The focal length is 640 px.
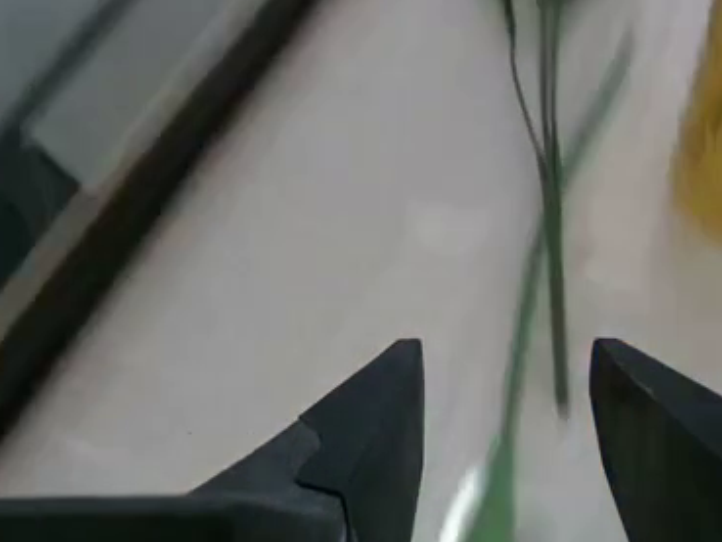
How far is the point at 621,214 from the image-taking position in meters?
0.233

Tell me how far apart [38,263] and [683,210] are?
0.259 metres

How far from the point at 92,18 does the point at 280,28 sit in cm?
175.9

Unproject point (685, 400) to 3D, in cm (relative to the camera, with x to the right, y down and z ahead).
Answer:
(4.1, 1.6, 7.5)

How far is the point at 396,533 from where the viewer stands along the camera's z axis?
8.1 centimetres

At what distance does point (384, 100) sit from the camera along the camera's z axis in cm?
29.1

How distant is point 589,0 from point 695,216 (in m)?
0.127

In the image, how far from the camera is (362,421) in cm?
7.6

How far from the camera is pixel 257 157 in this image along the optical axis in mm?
294

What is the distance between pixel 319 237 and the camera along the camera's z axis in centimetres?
26.6

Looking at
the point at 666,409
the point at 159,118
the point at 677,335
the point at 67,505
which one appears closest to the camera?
the point at 67,505

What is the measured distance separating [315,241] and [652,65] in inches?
6.50

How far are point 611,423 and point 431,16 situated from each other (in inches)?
10.35

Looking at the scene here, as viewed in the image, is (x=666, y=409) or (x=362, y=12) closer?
(x=666, y=409)

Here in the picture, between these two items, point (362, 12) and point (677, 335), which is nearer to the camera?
point (677, 335)

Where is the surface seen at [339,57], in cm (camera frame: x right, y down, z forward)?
(-1.0, -10.4, 31.1)

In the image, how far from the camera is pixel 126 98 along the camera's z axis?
1638 millimetres

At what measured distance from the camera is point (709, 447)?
6.3cm

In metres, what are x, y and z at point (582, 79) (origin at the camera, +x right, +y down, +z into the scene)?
(0.097, -0.085, 0.267)

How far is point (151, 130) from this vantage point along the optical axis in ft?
0.968

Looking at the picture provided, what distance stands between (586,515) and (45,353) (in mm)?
209

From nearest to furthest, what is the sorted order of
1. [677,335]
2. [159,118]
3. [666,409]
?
[666,409] < [677,335] < [159,118]

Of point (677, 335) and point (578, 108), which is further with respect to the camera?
point (578, 108)
